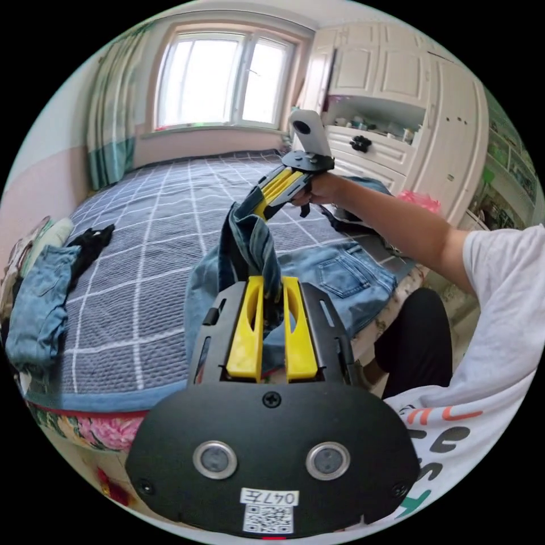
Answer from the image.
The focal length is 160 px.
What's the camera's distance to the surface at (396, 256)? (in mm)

about 566mm

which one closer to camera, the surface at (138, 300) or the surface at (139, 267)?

the surface at (138, 300)

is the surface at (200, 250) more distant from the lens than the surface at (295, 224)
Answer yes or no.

no

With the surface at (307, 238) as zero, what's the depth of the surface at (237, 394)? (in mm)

about -484mm

